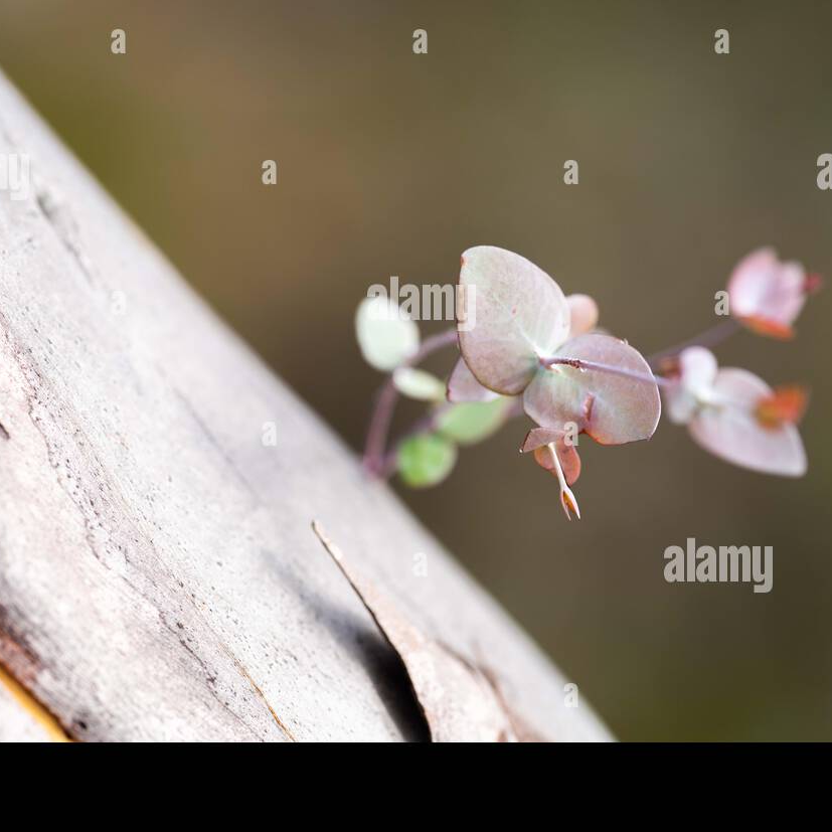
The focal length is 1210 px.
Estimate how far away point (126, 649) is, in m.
0.211
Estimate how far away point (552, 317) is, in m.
0.256
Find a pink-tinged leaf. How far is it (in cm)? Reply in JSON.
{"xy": [508, 318], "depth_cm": 25.3}
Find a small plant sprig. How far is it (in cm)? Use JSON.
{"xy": [578, 375], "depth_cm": 25.7}
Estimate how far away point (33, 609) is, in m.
0.203
